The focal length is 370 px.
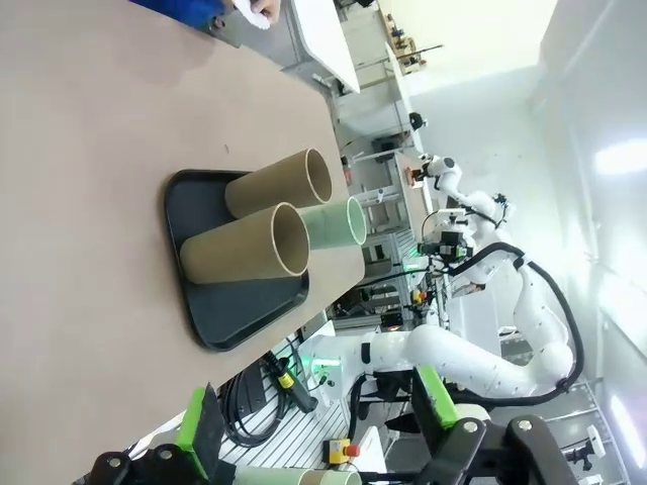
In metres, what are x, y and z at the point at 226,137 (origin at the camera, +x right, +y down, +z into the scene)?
(-0.158, -0.181, 0.572)

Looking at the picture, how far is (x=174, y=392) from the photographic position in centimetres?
40.1

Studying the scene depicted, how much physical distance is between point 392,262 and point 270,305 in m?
2.01

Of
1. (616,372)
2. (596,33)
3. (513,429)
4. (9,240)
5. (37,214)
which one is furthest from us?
(616,372)

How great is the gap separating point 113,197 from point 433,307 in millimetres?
2689

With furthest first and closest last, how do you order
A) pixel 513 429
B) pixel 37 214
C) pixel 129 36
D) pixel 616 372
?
1. pixel 616 372
2. pixel 129 36
3. pixel 37 214
4. pixel 513 429

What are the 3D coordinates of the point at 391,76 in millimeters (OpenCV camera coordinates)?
(685, -1712, 3340)

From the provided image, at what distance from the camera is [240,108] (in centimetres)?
61.8

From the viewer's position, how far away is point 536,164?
3544mm

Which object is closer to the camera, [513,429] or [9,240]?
[513,429]

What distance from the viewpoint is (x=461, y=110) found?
3658 mm

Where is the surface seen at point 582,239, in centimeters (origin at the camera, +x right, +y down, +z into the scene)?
(275.1, -8.4, 319.9)

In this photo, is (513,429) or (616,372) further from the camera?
(616,372)

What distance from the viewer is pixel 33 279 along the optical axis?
0.872ft

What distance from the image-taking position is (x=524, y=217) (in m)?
3.76

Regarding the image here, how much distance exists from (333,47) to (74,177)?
1171 mm

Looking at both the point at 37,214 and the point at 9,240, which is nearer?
the point at 9,240

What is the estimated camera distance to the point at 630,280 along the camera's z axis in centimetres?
237.2

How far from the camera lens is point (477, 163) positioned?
3.78 metres

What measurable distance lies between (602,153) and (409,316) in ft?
7.48

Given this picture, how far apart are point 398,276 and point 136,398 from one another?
89.98 inches

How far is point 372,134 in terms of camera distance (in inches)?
140.32

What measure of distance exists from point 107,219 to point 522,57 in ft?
12.85
